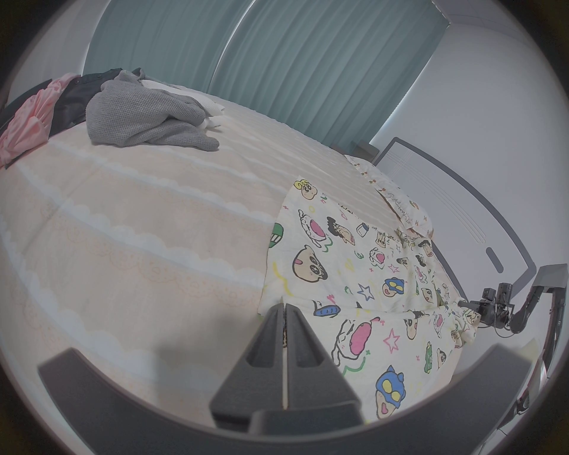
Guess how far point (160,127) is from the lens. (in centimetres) 17.0 cm.
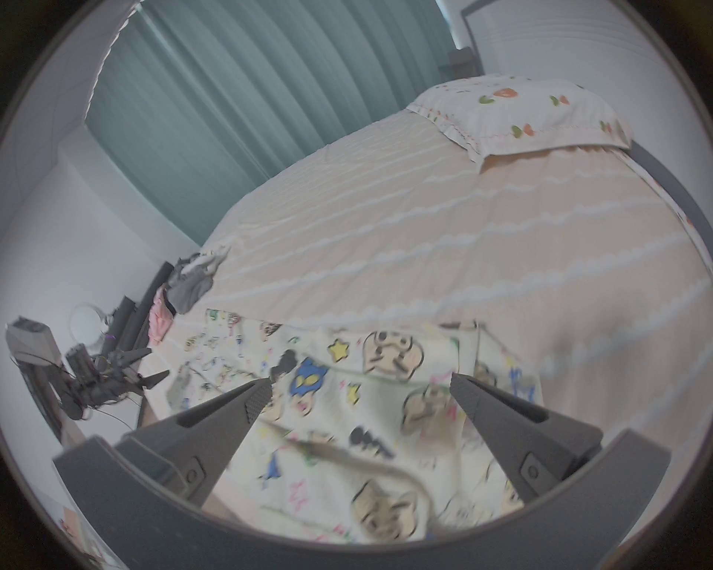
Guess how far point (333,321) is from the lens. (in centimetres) 22.8 cm.
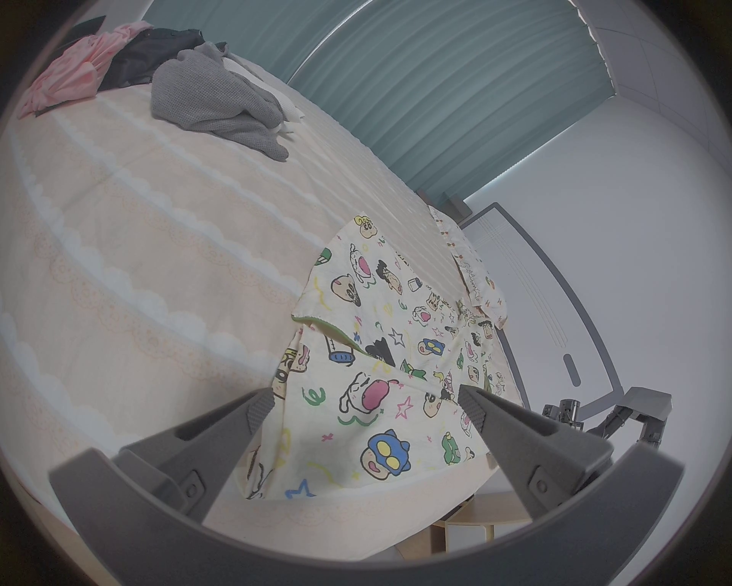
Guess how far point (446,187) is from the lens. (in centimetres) 151.8 cm.
